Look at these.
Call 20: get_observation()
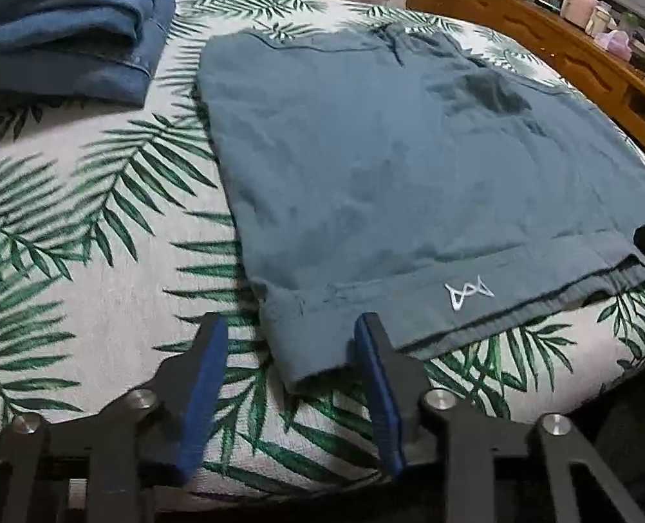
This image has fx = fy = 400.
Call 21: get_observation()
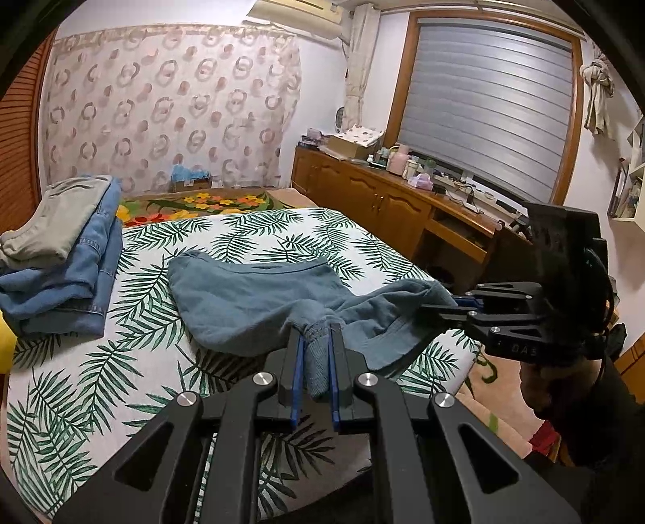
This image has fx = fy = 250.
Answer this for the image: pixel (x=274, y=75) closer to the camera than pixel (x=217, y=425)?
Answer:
No.
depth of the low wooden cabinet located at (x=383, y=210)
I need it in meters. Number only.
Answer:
1.562
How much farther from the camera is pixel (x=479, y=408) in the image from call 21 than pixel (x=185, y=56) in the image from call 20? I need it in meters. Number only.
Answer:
0.181
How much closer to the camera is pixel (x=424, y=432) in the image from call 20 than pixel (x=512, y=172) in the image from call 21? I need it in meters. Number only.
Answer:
1.071
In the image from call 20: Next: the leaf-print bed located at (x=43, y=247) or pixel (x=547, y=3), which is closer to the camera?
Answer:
leaf-print bed located at (x=43, y=247)
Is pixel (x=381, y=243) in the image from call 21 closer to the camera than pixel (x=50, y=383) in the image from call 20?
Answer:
No.
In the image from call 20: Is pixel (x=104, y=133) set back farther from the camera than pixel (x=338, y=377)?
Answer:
Yes.
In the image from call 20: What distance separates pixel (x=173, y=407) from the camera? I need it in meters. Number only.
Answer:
0.075
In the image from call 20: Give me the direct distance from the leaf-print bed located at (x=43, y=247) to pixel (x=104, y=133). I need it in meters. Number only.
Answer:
0.081
